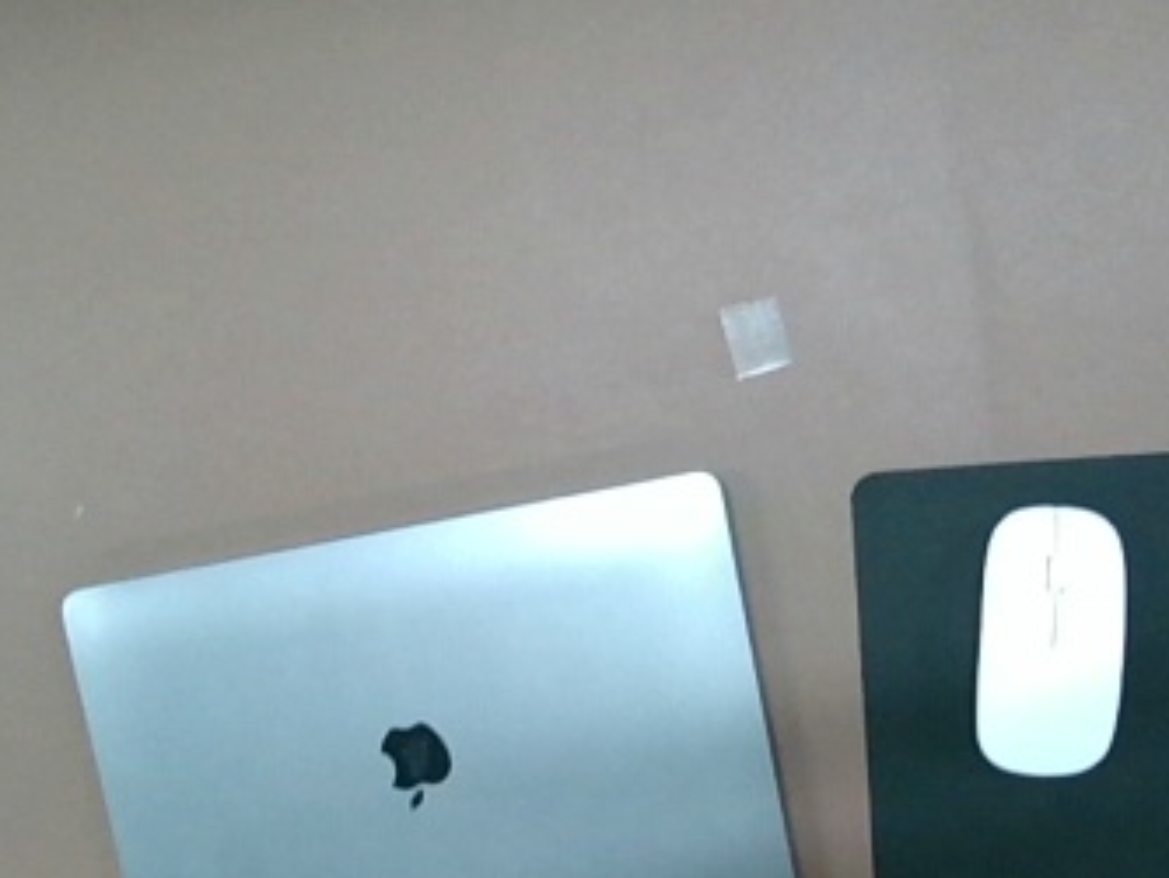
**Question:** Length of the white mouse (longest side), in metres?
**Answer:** 0.114 m

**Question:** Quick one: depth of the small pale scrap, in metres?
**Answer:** 0.570 m

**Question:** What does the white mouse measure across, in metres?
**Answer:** 0.058 m

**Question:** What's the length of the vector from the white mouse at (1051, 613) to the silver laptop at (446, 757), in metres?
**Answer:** 0.266 m

